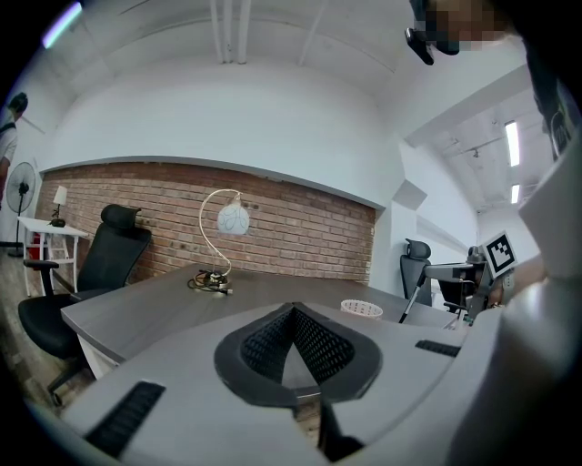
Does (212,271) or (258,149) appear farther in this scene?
(258,149)

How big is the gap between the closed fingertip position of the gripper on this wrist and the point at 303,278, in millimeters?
869

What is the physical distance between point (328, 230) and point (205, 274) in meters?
0.89

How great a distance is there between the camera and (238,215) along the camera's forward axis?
513mm

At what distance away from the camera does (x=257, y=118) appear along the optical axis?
85.9 cm

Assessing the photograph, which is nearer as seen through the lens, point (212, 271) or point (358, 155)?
point (212, 271)

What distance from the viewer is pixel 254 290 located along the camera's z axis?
544 mm

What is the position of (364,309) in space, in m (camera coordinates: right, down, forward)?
(0.165, 0.176, 0.266)

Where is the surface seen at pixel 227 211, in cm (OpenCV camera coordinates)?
(-25.2, -8.3, 50.9)

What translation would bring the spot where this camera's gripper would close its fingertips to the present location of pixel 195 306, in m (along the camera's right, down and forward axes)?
(-0.281, 0.155, 0.203)

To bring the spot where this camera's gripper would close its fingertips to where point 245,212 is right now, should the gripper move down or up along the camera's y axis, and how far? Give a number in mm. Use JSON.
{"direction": "up", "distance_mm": 138}

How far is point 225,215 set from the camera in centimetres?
50.3

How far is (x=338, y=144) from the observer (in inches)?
39.75

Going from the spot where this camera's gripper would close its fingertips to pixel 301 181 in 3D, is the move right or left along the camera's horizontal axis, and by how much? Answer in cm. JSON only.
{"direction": "right", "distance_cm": 6.2}

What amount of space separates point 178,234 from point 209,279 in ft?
1.93

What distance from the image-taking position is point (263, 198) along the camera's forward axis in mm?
962

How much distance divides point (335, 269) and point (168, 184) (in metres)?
1.46

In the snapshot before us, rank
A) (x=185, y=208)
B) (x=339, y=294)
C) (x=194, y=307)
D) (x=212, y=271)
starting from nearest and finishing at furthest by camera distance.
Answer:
1. (x=194, y=307)
2. (x=212, y=271)
3. (x=339, y=294)
4. (x=185, y=208)

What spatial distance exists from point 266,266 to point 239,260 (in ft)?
0.62

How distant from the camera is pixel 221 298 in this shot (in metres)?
0.41

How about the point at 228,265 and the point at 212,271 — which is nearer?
the point at 212,271

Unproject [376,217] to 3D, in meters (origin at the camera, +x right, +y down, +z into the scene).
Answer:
(0.806, -0.141, 1.189)

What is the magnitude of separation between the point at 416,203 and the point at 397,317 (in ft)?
4.03

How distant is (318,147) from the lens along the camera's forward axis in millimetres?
959

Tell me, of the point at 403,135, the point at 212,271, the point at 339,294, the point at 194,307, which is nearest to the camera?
the point at 194,307

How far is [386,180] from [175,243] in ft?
5.90

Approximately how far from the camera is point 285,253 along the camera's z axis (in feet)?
3.19
